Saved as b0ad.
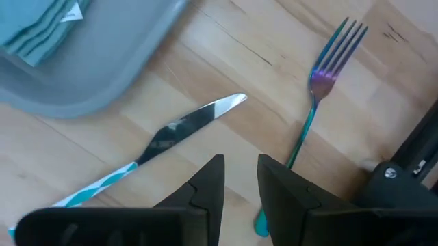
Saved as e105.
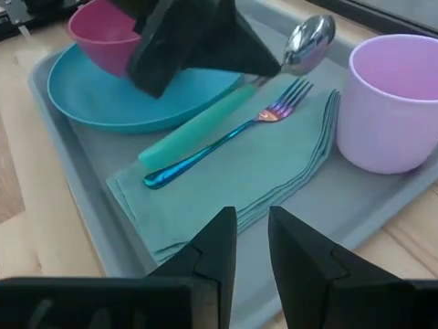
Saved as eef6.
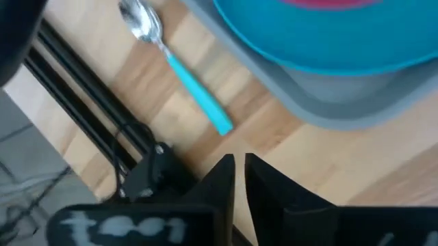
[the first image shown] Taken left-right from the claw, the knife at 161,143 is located 6.2 cm left.
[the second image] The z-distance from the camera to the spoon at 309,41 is 23.2 cm.
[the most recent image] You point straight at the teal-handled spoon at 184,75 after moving 5.1 cm left and 2.2 cm up.
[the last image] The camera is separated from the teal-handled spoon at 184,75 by 25.5 cm.
